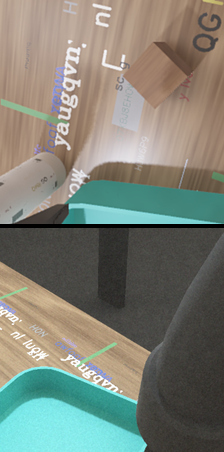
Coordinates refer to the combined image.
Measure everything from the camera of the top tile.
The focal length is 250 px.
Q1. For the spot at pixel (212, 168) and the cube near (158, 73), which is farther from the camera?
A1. The spot at pixel (212, 168), by depth.

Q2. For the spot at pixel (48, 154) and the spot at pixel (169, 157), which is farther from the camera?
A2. The spot at pixel (48, 154), by depth.

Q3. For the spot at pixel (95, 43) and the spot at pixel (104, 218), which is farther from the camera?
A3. The spot at pixel (104, 218), by depth.

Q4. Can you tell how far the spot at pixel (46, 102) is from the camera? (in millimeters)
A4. Around 273 millimetres.

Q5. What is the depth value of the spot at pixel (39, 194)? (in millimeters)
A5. Its depth is about 252 millimetres.

